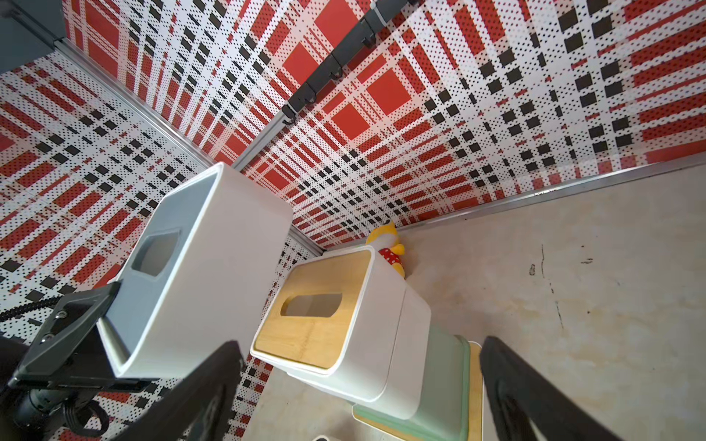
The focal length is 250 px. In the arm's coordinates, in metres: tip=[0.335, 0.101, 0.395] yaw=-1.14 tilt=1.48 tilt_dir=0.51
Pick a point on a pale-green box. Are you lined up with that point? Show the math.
Pale-green box: pixel (446, 377)
Going straight down, the gripper lands: below the image
Gap right in the image ~ -0.058 m
Gap up in the image ~ 0.099 m
Image right, in the arm's axes = (cos(yaw), sin(yaw)) = (cos(-1.14), sin(-1.14)) = (0.418, -0.909)
Image up, in the arm's axes = (-sin(yaw), cos(yaw)) = (0.909, 0.418)
Move = gap right * image right + gap up * image up = -0.058 * (0.418, -0.909) + 0.099 * (0.909, 0.418) = (0.066, 0.094) m
Target = tip + move = (0.335, 0.101) + (0.066, 0.094) = (0.401, 0.195) m
Length of the move = sqrt(0.066**2 + 0.094**2) = 0.115 m
Lined up (within 0.02 m)? 0.115 >= 0.02, so no
